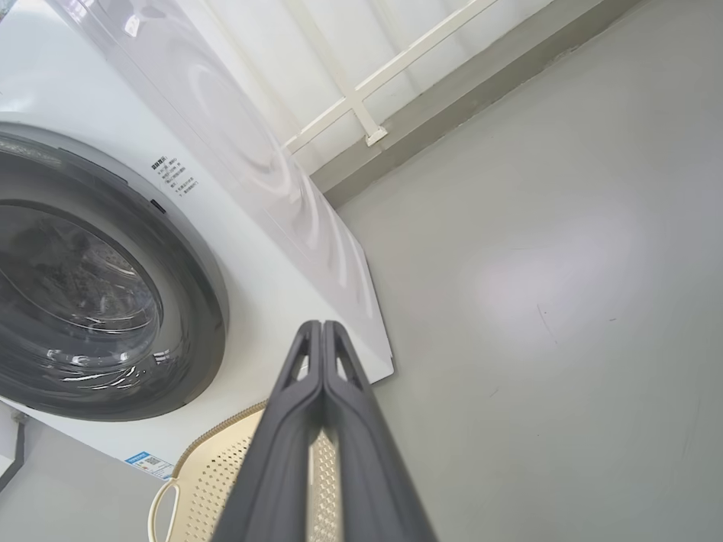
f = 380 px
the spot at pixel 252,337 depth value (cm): 54.0
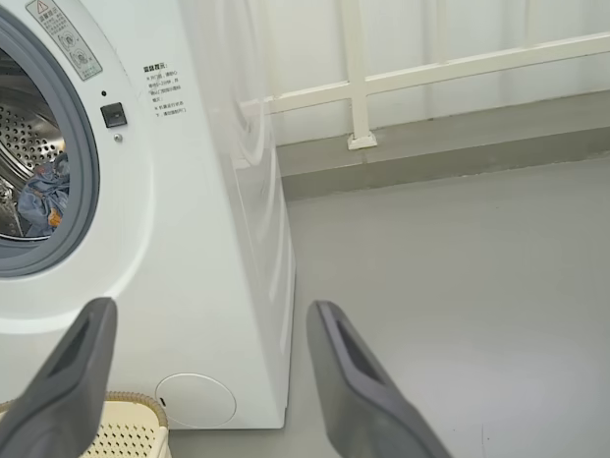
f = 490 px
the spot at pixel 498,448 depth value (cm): 61.0
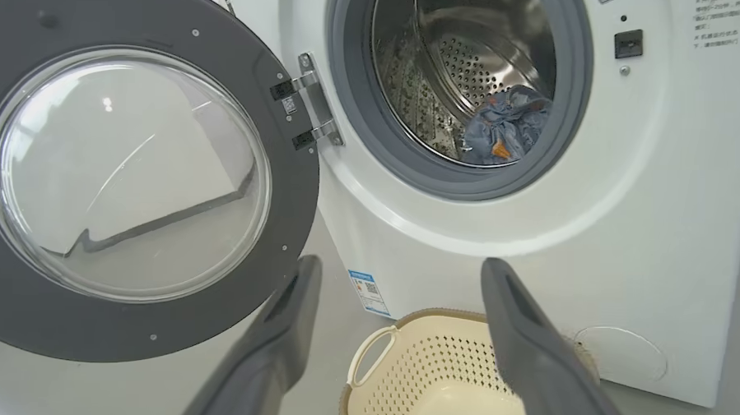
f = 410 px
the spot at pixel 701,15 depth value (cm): 27.2
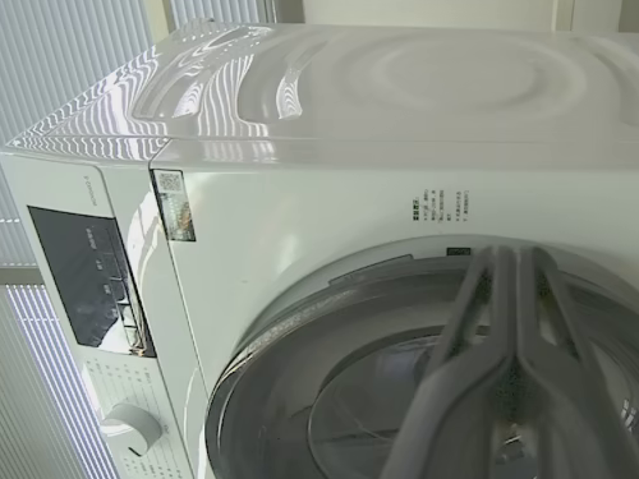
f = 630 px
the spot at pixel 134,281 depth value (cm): 58.6
